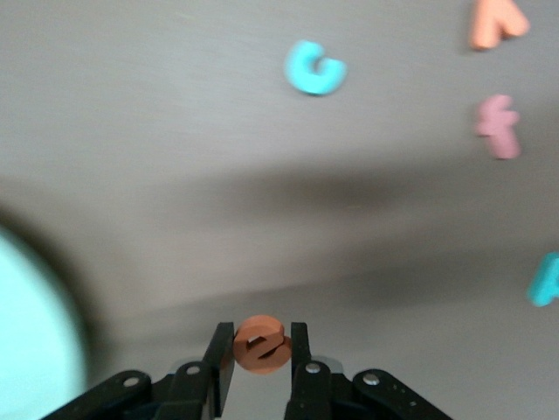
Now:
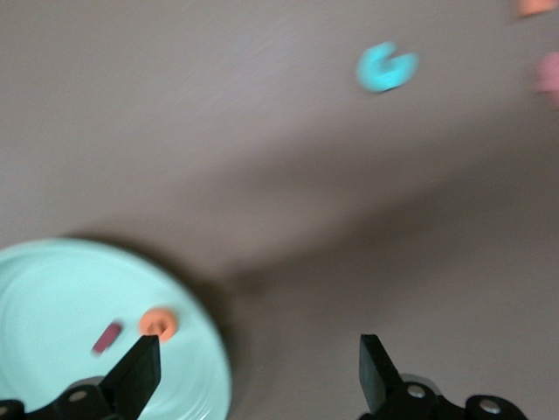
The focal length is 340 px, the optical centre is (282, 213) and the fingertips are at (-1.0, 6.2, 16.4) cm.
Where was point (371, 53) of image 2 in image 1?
[301, 48]
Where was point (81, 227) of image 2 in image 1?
out of view
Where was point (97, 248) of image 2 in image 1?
out of view
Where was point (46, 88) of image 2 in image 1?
out of view
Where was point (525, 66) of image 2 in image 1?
[469, 102]
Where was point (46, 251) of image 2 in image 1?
out of view
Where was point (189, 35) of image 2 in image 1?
out of view
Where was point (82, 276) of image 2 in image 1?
out of view
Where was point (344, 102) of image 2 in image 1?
[267, 97]
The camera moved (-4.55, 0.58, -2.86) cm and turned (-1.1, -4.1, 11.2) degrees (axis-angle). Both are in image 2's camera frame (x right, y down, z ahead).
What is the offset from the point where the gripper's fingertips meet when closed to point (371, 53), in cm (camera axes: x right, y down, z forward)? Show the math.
Match in image 1: (301, 48)
Lens distortion: small
With the camera's turn undone = (301, 48) rotated by (1.1, 4.1, -11.2) degrees = (292, 36)
Shift in x = 292 - 371 = -79 px
Pixels from centre = 292 - 282 = 10 px
Depth = (focal length · move right - pixels from centre · move ahead) / shift = (340 · (-4.55) - 10 · (-2.86)) / (-79) = (-1547 - (-28.6)) / (-79) = -1518.4 / (-79) = 19.2 cm
Right of the camera = (x - centre x) · depth / focal length = (371 - 282) · 19.2 / 340 = 5.0 cm
Down from the camera = (y - centre y) · depth / focal length = (53 - 213) · 19.2 / 340 = -9.0 cm
Offset = (right, down, depth) - fingertips = (5.0, -9.0, 19.2) - (-1.0, 6.2, 16.4) = (6.0, -15.2, 2.8) cm
If I closed now, would that point be between the fingertips? no
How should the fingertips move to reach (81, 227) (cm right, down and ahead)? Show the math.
Match in image 1: out of view, so can't triangulate
Depth by eye ≈ 22.9 cm
Right of the camera ≈ -13.7 cm
Down from the camera ≈ 1.0 cm
Offset = (right, down, depth) - fingertips = (-13.7, 1.0, 22.9) - (-1.0, 6.2, 16.4) = (-12.7, -5.2, 6.5) cm
If I closed now, would that point be between the fingertips? no
